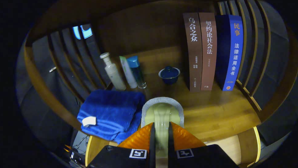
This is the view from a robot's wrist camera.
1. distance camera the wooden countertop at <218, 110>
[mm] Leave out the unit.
215
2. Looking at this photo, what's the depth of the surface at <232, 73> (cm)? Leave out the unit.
21.1
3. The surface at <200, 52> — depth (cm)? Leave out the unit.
21.1
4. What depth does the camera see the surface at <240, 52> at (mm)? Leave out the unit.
163
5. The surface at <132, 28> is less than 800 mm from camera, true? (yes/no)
yes
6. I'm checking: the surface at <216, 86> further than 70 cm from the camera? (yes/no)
no
